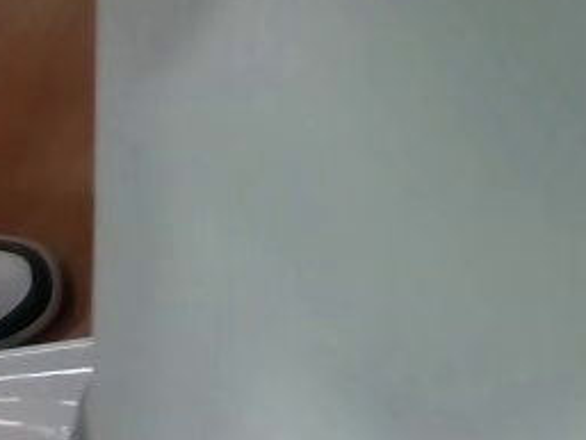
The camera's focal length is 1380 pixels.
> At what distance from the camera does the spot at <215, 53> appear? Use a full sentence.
From the look of it, the spot at <215, 53> is 30.5 cm from the camera.
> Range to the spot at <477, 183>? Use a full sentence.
The spot at <477, 183> has a depth from the camera of 28.0 cm.
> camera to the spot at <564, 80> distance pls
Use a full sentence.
From the look of it, the spot at <564, 80> is 28.1 cm from the camera.
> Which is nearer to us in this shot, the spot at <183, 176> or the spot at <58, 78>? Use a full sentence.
Between the spot at <183, 176> and the spot at <58, 78>, the lens is nearest to the spot at <183, 176>.
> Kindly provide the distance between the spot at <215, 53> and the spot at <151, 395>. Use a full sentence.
The spot at <215, 53> and the spot at <151, 395> sit about 7.5 cm from each other.
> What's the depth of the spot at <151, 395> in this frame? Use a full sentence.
Measured from the camera, the spot at <151, 395> is 28.7 cm away.
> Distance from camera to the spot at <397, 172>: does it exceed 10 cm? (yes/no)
yes
